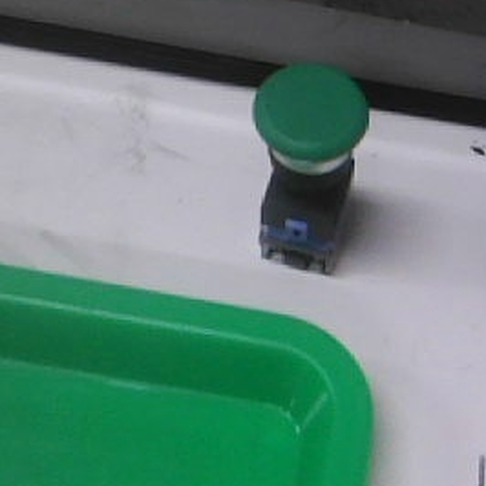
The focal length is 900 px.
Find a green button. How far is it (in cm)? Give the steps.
Position in the image: (311, 108)
Edges: (254, 113), (368, 113)
Size in pixels = 368 - 254 = 114 px
True size ≈ 3.7 cm
Distance = focal length · true size / size in pixels = 900 · 3.7 / 114 = 29.2 cm
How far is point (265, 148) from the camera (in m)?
0.374
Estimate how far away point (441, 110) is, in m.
0.393
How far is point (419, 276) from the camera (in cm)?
35.6
